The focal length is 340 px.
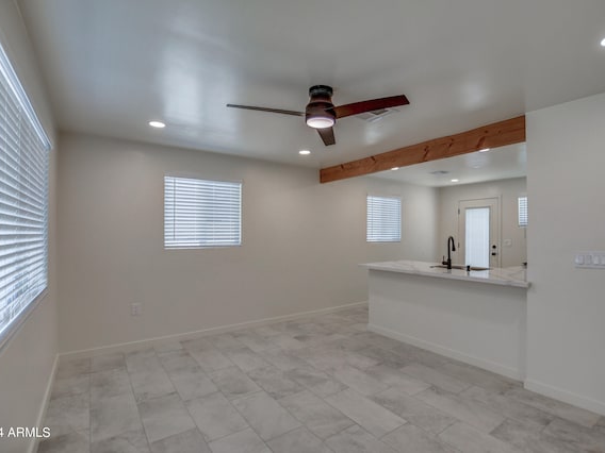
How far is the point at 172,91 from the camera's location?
2.69 meters

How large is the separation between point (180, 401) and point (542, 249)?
10.8 feet

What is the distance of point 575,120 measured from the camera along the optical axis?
2662 millimetres

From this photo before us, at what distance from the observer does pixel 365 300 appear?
20.6 ft

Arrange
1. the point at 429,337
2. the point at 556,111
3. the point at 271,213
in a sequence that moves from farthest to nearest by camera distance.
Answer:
the point at 271,213 → the point at 429,337 → the point at 556,111

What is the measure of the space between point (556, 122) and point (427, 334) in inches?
100

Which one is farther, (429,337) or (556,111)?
(429,337)

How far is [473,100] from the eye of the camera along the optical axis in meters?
2.73

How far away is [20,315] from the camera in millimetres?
1947

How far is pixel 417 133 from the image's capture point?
3626mm

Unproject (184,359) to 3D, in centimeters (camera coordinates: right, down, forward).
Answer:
(-127, 145, 373)

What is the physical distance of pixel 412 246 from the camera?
7160 millimetres

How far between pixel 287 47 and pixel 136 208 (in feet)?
9.70

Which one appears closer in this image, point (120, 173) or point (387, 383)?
point (387, 383)

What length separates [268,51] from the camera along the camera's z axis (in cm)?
208

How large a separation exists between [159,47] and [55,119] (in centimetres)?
199

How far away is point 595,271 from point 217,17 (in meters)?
3.16

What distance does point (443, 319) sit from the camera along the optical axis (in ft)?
12.5

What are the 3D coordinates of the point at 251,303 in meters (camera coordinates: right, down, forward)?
(-0.72, 1.12, 4.96)

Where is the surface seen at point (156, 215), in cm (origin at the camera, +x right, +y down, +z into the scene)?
(-179, -14, 426)

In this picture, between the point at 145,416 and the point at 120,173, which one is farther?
the point at 120,173

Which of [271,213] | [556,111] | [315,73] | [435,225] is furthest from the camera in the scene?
[435,225]

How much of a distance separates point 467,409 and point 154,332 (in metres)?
3.50
